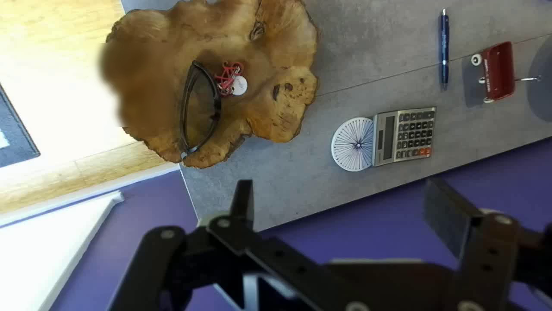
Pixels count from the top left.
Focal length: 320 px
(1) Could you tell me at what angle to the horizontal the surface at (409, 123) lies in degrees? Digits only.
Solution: 5
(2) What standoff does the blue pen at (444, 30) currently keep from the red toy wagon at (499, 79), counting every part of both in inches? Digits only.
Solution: 2
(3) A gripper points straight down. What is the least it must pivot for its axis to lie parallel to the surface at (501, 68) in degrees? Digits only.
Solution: 81
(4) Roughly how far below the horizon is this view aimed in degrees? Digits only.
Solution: 70
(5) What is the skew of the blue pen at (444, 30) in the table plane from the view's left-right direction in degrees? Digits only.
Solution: 81
